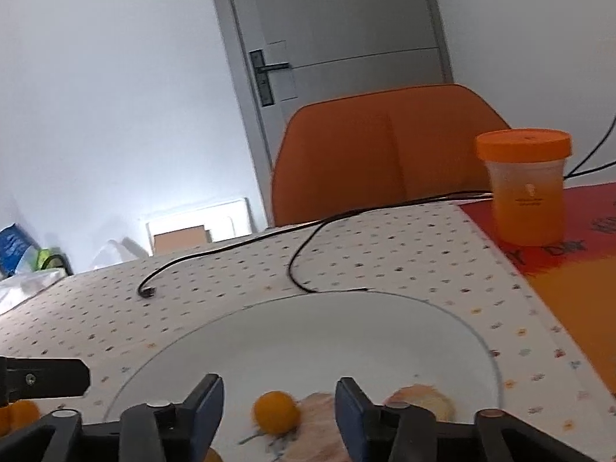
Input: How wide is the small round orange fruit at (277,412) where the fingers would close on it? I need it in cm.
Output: Roughly 2.5 cm.
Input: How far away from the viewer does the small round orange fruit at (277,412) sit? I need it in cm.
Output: About 22.1 cm from the camera.
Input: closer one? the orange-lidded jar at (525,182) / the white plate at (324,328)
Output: It looks like the white plate is nearer.
